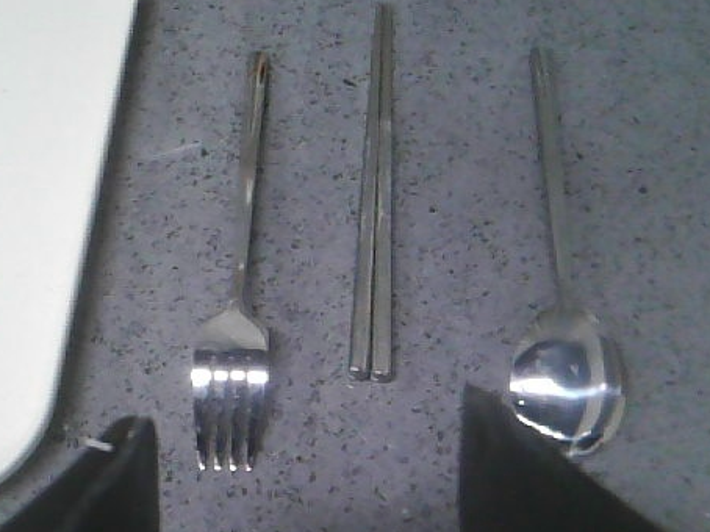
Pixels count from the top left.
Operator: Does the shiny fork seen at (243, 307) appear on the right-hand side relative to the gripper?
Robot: nope
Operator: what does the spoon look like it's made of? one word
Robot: metal
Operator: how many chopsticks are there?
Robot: two chopsticks
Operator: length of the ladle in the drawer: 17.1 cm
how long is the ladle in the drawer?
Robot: the ladle in the drawer is 17.1 cm long.
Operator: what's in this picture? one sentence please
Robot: a metal fork, a pair of chopsticks and a spoon are laid out on a speckled grey surface, with part of a white object at the left edge and dark gripper fingers at the bottom.
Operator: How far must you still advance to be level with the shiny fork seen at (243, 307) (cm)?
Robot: approximately 14.7 centimeters
